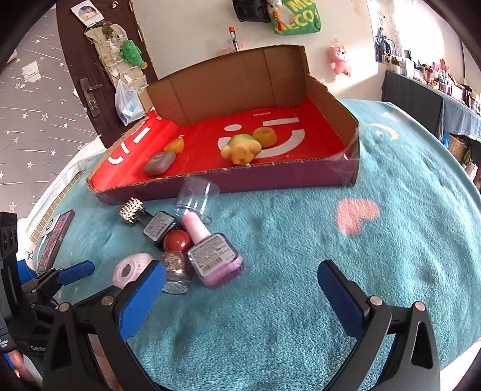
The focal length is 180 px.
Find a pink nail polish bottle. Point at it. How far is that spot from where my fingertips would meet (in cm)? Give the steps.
Where the fingertips would meet: pixel (242, 259), depth ≈ 12.9 cm
Pink nail polish bottle: pixel (214, 258), depth ≈ 13.1 cm
Ahead = object depth − fingertip depth = 13.1 − 12.9 = 0.2 cm
Right of the fingertips ≈ -2.1 cm
Down from the fingertips ≈ 0.0 cm
Distance = √(ahead² + right² + down²) = √(0.2² + (-2.1)² + 0.0²) = 2.1 cm
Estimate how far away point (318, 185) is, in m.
0.18
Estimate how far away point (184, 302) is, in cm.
13.0
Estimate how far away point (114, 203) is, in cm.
24.7
